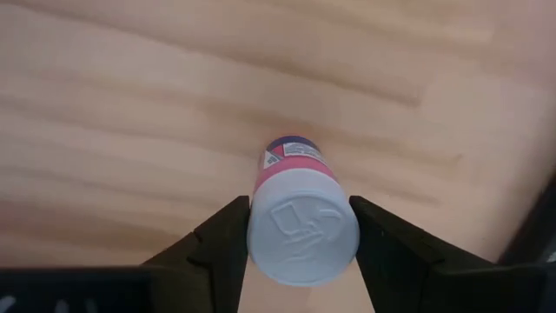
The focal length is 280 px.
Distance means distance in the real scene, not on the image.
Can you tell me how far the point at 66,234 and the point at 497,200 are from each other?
298 millimetres

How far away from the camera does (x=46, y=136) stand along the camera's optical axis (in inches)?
6.93

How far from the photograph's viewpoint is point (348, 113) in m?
0.168

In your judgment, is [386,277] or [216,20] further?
[216,20]

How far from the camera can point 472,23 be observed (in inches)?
5.92

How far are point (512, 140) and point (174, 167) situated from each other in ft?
0.696

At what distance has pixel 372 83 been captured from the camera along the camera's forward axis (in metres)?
0.162

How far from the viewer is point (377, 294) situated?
0.272 ft

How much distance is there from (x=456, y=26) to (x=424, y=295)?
151 millimetres

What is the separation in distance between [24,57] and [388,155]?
0.732ft

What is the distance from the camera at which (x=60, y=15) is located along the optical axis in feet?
0.502

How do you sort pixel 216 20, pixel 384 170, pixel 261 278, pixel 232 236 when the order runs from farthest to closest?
pixel 261 278 → pixel 384 170 → pixel 216 20 → pixel 232 236

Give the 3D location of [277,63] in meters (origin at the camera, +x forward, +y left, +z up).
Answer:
(0.159, 0.000, 0.054)

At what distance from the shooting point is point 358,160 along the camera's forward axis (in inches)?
6.98

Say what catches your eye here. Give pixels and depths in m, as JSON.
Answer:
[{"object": "pink bottle", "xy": [300, 217], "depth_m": 0.091}]

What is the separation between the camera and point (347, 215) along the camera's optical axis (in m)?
0.091

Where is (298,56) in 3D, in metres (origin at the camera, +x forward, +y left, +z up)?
(0.158, -0.012, 0.058)

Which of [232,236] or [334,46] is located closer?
[232,236]
